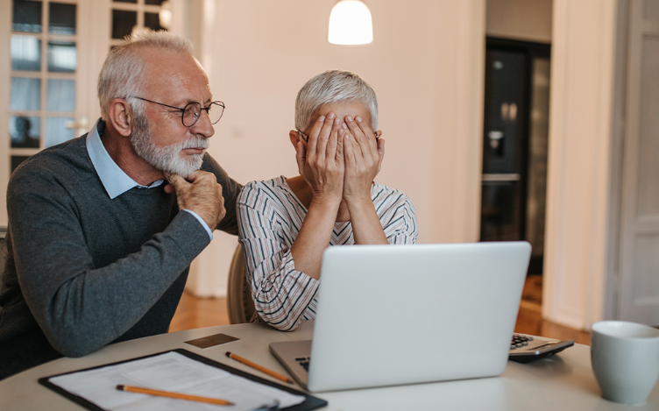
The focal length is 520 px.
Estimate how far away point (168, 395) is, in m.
0.65
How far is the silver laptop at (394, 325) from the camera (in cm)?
69.4
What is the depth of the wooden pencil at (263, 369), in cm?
77.8
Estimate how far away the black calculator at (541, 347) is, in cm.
88.6
